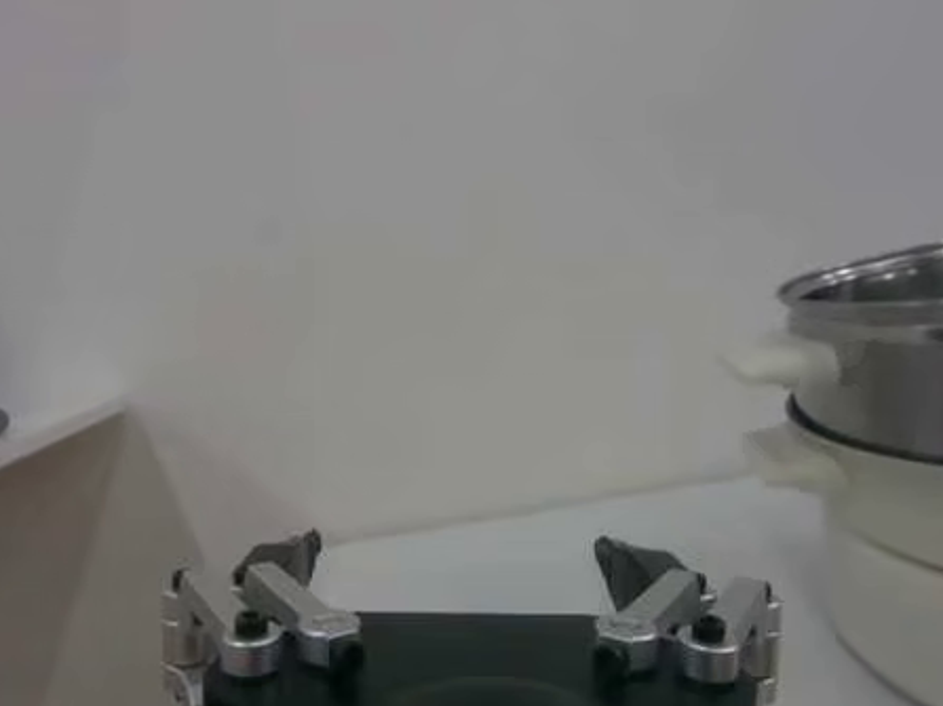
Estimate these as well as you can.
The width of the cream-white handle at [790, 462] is 3.1 centimeters.
